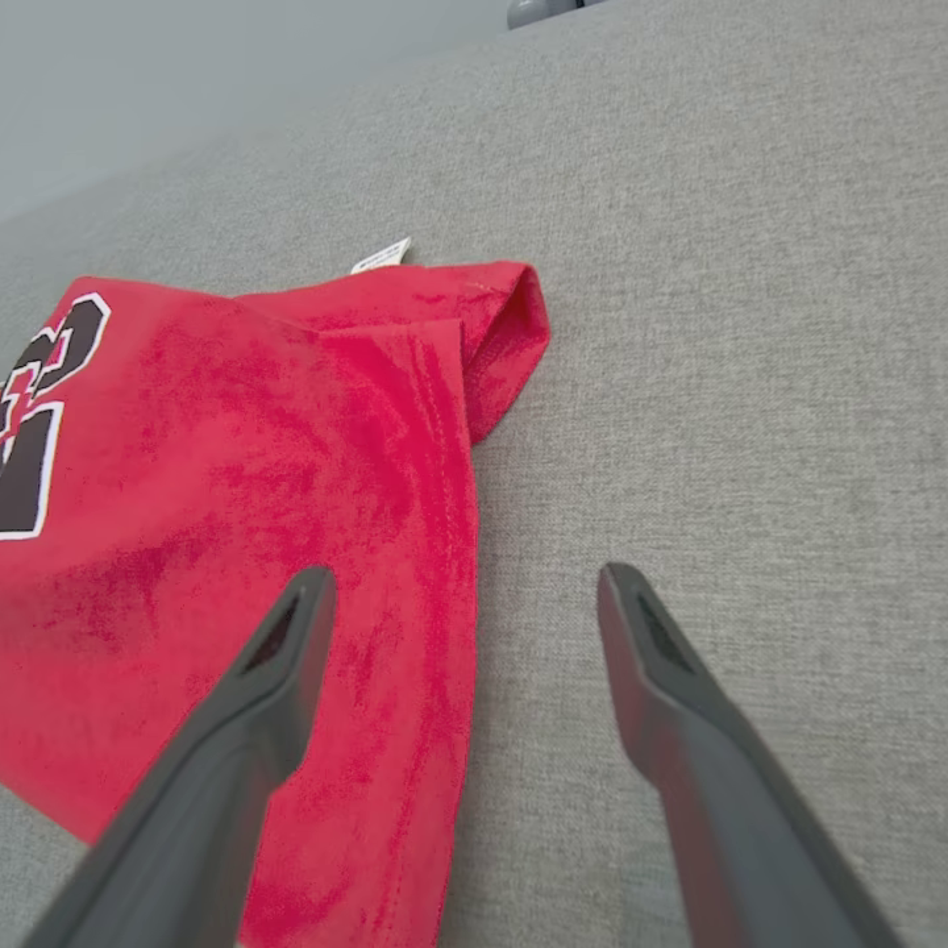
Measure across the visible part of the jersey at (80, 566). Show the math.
Real size ≈ 17.6 cm
Endpoints: (80, 279), (80, 839)
Size in pixels = 839 - 279 = 560 px
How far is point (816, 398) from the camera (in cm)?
15.2
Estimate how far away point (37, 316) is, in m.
0.366
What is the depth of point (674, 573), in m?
0.146
